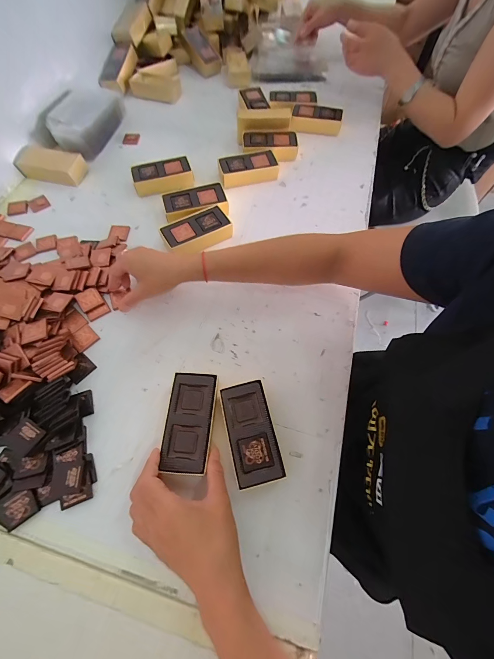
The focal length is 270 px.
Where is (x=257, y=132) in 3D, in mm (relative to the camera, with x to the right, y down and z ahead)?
(23, -429, 591)

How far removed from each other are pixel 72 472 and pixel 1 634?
14.2cm

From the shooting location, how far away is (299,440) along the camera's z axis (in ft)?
1.115

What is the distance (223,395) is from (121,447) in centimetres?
14.3

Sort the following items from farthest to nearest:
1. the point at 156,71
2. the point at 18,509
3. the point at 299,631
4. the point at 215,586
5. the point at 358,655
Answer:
the point at 358,655 → the point at 156,71 → the point at 18,509 → the point at 299,631 → the point at 215,586

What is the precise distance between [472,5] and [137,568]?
1146 mm

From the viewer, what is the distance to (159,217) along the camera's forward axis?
1.641 feet

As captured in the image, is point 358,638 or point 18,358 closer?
point 18,358

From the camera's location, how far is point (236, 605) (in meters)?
0.229

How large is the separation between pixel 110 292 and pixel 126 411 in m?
0.194

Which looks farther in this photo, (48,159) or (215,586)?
(48,159)

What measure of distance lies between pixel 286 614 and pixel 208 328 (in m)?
0.329

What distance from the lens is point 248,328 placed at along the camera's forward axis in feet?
1.342

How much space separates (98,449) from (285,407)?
0.240 metres

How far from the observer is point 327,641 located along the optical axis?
0.835 meters

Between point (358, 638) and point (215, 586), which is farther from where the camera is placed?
point (358, 638)

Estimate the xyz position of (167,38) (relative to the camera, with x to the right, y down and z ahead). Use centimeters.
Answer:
(-22.0, -80.3, 74.9)

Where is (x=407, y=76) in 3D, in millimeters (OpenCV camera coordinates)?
(400, -627, 674)

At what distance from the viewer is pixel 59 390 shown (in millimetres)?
345

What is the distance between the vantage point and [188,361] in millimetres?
386

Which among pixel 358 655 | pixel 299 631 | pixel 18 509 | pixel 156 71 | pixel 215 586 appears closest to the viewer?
pixel 215 586

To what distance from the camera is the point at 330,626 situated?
0.857 metres

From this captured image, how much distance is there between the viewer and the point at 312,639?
0.849ft
